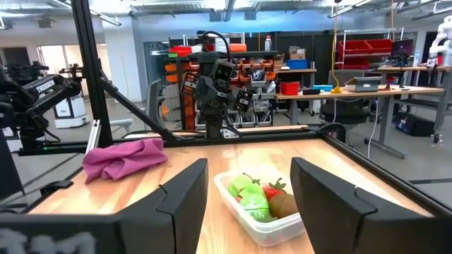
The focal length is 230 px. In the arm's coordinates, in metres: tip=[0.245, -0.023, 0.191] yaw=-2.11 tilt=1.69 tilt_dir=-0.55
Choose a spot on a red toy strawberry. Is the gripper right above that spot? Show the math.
Red toy strawberry: pixel (273, 190)
Spot straight below the gripper: below the picture
Error right in the picture ≈ 0.066 m
Error up in the picture ≈ 0.269 m
Picture right, in the arm's axes = (cos(yaw), sin(yaw)) = (cos(-2.11), sin(-2.11)) = (-0.513, -0.858)
Picture up, in the arm's axes = (-sin(yaw), cos(yaw)) = (0.858, -0.513)
Move = error right × picture right + error up × picture up = 0.066 × (-0.513, -0.858) + 0.269 × (0.858, -0.513) = (0.197, -0.195) m
New position = tip + move = (0.245, -0.023) + (0.197, -0.195) = (0.442, -0.218) m
Distance to move = √(0.197² + (-0.195)²) = 0.277 m
Lined up (within 0.02 m)? 0.277 ≥ 0.02, so no
